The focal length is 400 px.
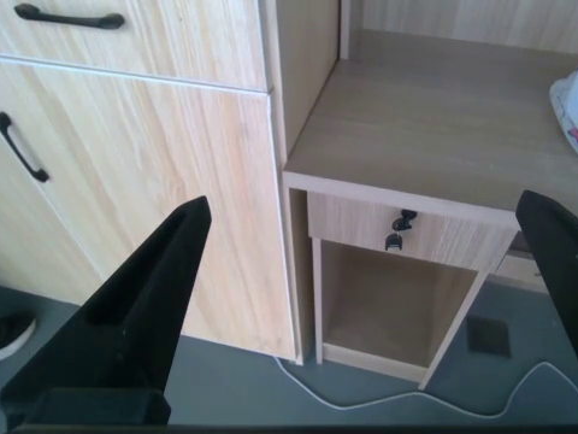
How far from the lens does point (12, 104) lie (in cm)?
59.5

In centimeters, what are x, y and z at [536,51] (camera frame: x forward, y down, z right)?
(71.2, -31.4, 46.8)

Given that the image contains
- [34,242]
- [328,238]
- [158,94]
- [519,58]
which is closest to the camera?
[158,94]

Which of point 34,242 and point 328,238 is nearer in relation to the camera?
point 328,238

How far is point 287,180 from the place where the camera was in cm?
53.6

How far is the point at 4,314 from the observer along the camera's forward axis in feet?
4.04

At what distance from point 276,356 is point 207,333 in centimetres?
18.2

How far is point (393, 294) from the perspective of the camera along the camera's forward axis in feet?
3.34

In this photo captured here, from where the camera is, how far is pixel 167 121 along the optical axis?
527 mm

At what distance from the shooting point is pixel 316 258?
69.4 cm

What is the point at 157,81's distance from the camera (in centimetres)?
48.7

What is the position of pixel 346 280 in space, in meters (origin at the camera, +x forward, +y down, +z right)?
(1.050, 0.172, 0.154)

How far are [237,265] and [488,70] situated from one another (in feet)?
1.87

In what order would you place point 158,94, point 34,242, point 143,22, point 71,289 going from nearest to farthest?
point 143,22 < point 158,94 < point 34,242 < point 71,289

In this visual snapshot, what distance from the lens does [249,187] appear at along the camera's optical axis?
0.57m

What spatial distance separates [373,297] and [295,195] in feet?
1.75

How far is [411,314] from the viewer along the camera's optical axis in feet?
3.23

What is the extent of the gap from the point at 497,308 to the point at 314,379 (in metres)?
0.57

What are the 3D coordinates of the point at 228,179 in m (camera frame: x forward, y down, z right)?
(0.572, -0.053, -0.086)

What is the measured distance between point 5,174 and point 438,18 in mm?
842

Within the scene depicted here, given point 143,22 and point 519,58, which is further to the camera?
point 519,58

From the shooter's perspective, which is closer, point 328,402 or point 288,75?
point 288,75

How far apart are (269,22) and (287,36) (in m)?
0.04
